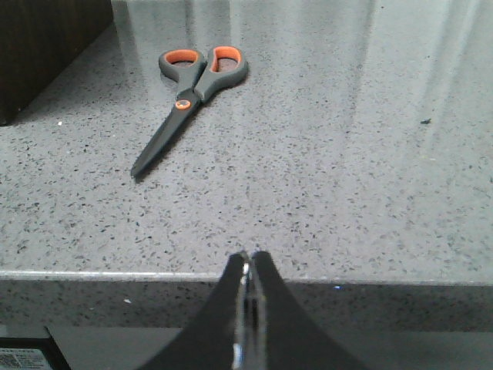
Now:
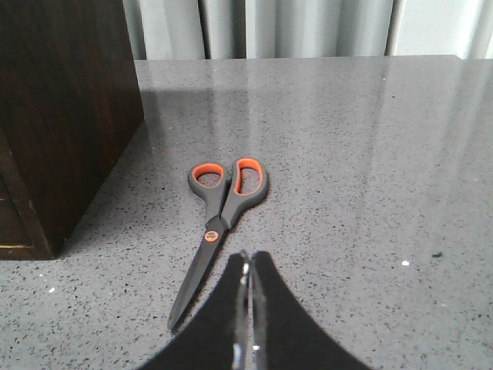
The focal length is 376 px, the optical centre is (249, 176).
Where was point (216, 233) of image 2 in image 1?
[187, 102]
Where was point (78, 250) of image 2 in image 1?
[34, 119]
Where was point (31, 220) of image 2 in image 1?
out of view
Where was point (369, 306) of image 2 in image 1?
[352, 160]
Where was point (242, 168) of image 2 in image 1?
[219, 57]
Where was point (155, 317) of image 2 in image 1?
[117, 170]
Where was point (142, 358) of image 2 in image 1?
[100, 201]
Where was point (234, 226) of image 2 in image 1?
[209, 101]
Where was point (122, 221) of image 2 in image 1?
[84, 97]
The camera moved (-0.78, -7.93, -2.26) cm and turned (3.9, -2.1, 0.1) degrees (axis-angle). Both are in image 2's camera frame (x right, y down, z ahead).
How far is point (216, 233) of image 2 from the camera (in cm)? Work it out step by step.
In image 1: (187, 102)
Lens distortion: small
With the camera's turn undone = (187, 102) rotated by (-3.9, 2.1, -0.1) degrees = (202, 129)
Shift in y = 129 - 233 = -104 px
Pixels from centre = 129 - 176 = -47 px
Depth = (focal length * move down - pixels from centre * move ahead) / shift = (376 * (-7.93) - (-47) * (-2.26)) / (-104) = (-2981.68 - 106.22) / (-104) = -3087.9 / (-104) = 29.7 cm
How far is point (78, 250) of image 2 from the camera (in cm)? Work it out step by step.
In image 1: (34, 119)
Lens distortion: small
With the camera's turn undone = (34, 119) rotated by (-3.9, 2.1, -0.1) degrees = (53, 146)
Shift in y = 146 - 250 = -104 px
Pixels from centre = 146 - 176 = -30 px
Depth = (focal length * move down - pixels from centre * move ahead) / shift = (376 * (-7.93) - (-30) * (-2.26)) / (-104) = (-2981.68 - 67.8) / (-104) = -3049.48 / (-104) = 29.3 cm
